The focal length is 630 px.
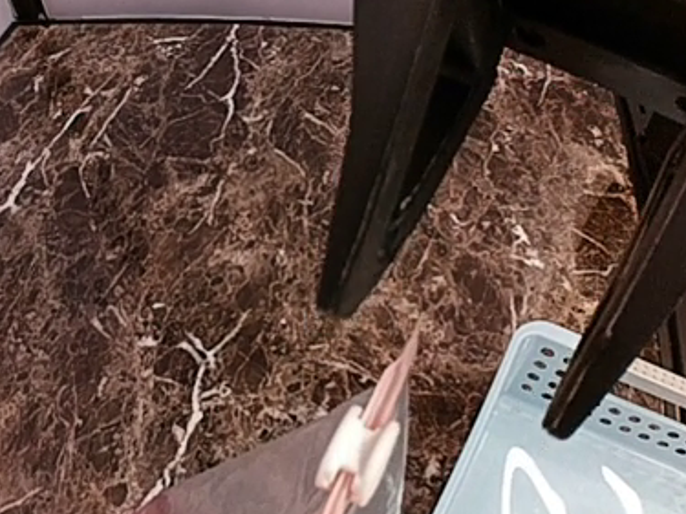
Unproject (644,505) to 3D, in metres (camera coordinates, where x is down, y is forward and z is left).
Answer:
(0.164, 0.363, -0.202)

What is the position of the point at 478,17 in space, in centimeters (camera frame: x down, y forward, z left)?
(-4.6, 11.3, -2.6)

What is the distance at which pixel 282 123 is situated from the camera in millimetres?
566

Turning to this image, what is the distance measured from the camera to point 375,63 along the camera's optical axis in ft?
0.32

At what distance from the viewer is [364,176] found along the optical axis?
4.01 inches

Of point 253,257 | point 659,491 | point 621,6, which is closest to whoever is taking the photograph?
point 621,6

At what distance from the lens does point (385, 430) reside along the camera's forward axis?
10.4 cm

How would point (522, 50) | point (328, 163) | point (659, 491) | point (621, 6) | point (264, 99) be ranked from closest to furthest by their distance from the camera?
1. point (621, 6)
2. point (522, 50)
3. point (659, 491)
4. point (328, 163)
5. point (264, 99)

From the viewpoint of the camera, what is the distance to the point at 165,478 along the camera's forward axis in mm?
381

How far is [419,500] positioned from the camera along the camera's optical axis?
1.232ft

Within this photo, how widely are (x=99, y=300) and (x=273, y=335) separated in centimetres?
14.0

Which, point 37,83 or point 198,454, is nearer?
point 198,454

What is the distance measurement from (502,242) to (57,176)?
0.40m

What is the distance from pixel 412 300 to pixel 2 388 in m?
0.31

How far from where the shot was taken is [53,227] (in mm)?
498

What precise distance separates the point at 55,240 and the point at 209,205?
135mm

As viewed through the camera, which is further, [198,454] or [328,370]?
[328,370]

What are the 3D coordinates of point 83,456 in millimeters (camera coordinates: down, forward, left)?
(136, 387, 175)

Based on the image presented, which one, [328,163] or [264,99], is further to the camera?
[264,99]

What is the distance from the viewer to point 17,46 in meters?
0.66

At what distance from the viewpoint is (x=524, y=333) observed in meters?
0.35

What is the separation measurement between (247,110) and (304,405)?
295mm

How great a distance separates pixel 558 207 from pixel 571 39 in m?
0.41
